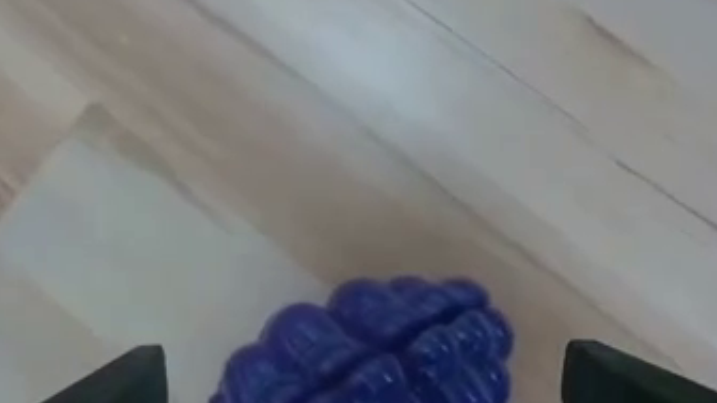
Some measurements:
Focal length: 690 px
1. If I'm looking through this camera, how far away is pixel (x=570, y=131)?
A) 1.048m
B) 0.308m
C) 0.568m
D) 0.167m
D
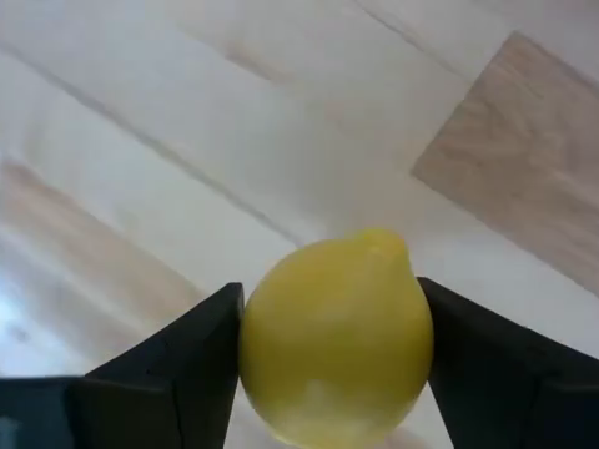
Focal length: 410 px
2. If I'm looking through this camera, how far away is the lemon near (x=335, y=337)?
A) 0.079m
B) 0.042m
A
